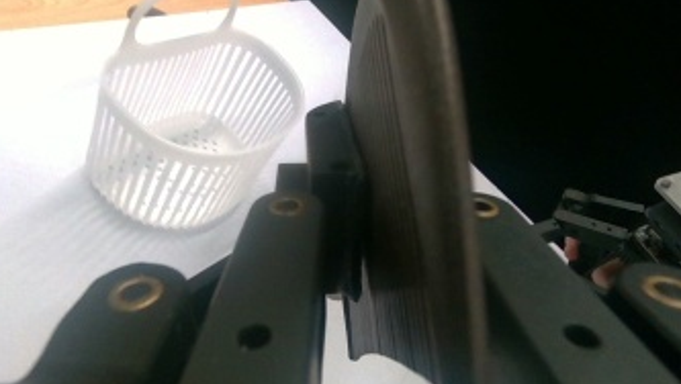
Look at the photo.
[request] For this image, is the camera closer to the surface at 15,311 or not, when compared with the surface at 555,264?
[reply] no
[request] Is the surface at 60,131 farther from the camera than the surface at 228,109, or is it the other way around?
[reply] the surface at 228,109
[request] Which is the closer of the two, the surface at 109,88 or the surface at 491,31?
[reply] the surface at 109,88
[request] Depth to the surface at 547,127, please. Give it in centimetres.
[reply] 106.2 cm
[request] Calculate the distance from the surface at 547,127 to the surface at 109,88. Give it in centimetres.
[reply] 103.9 cm
